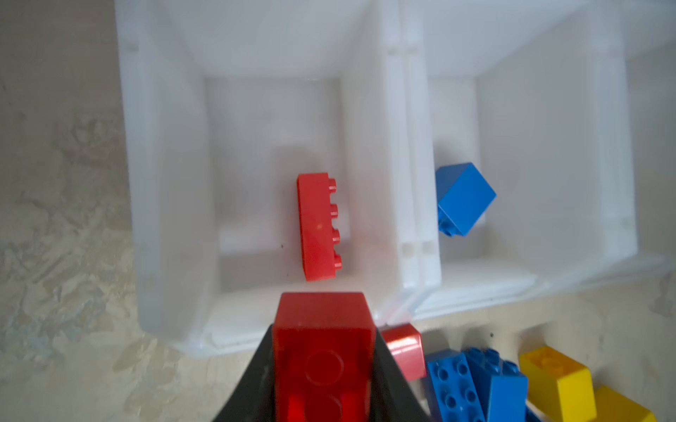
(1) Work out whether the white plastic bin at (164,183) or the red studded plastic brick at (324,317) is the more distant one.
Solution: The white plastic bin
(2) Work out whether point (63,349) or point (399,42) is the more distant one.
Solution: Point (63,349)
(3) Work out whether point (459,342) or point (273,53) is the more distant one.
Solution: Point (459,342)
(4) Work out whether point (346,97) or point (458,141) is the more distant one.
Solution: Point (458,141)
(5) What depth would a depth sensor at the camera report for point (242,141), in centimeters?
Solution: About 17.3 cm
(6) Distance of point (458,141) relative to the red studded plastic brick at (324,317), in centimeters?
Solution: About 18.8 cm
